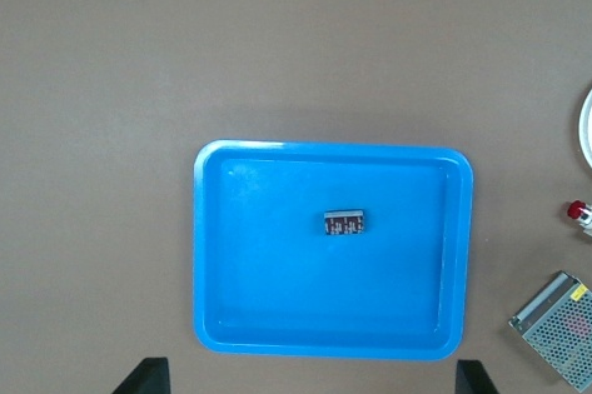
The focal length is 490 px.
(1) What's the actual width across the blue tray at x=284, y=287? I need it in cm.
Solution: about 33 cm
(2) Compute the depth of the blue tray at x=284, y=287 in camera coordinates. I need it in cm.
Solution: about 62 cm
